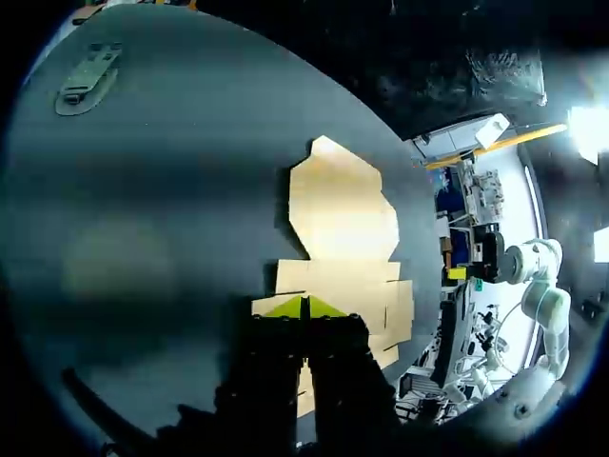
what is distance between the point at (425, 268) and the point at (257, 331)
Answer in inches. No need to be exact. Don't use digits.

Twenty-three inches

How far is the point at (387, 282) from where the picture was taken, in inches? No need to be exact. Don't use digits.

Thirteen inches

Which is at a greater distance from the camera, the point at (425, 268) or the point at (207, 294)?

The point at (425, 268)

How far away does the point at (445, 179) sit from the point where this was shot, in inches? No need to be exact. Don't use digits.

One hundred twenty-five inches

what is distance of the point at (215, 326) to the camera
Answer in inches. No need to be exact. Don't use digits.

Six inches

